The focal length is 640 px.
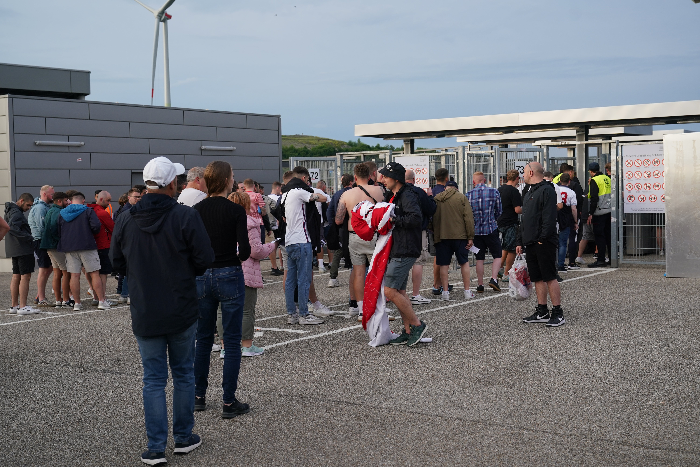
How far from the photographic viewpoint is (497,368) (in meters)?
5.78

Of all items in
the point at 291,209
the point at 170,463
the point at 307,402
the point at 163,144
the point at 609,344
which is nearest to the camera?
the point at 170,463

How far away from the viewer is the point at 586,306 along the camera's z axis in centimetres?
875

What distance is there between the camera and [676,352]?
6.14 m

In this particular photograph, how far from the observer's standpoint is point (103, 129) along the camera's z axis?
59.4 feet

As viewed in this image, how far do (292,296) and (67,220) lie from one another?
4.15m

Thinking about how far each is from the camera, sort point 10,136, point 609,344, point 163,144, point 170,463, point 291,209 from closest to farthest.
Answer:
point 170,463, point 609,344, point 291,209, point 10,136, point 163,144

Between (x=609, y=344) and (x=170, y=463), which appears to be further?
(x=609, y=344)

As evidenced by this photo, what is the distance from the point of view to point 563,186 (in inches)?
485

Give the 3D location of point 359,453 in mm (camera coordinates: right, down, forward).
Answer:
(61, 1370, 3990)

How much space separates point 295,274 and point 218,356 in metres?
1.83

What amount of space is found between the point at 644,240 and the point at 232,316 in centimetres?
1066

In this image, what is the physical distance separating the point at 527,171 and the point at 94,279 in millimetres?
6862

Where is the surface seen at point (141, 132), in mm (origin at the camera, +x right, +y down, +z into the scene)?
(-6171, -2991, 18984)

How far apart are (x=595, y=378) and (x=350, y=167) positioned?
13628 millimetres

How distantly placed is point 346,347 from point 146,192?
3368mm

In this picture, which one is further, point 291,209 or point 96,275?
point 96,275

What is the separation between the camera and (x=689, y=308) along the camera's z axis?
835cm

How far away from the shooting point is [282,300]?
1030 cm

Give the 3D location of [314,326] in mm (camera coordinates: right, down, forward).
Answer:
(-445, 1178, 8117)

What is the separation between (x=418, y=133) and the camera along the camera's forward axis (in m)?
20.4

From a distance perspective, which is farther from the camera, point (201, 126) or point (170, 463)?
point (201, 126)

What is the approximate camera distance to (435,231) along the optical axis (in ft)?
32.1
